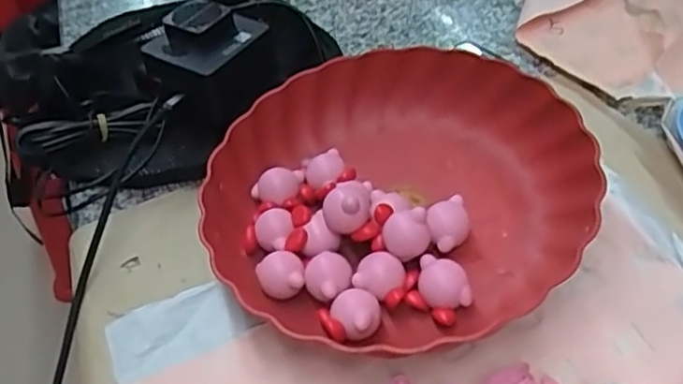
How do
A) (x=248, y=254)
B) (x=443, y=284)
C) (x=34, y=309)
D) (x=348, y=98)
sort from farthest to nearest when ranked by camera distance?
(x=34, y=309)
(x=348, y=98)
(x=248, y=254)
(x=443, y=284)

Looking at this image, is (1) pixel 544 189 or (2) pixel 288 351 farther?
(1) pixel 544 189

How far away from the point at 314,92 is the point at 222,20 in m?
0.095

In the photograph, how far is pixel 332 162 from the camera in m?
0.476

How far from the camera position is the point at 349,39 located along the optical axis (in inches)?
25.36

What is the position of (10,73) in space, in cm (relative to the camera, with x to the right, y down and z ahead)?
(-54.7, -19.6, 109.5)

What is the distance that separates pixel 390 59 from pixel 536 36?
0.578ft

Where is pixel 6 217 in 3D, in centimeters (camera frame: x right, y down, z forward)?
(-59.6, 4.6, 117.6)

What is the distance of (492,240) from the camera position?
429mm

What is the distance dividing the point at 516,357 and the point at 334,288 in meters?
0.112

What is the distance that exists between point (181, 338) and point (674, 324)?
294mm

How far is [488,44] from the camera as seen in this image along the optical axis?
2.064ft

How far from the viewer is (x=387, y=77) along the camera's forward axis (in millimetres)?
518

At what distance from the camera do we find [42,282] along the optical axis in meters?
1.268

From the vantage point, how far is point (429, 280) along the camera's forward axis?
1.282 ft

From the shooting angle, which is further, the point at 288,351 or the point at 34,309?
the point at 34,309

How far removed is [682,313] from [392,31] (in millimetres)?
377

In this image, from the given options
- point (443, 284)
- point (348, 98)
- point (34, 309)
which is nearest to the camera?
point (443, 284)

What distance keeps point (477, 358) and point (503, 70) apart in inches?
8.66

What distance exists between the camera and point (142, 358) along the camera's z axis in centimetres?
39.7

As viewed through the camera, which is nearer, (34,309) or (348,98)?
(348,98)

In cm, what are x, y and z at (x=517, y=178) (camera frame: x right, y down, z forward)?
(12.1, -0.9, 45.6)

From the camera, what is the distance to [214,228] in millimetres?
423
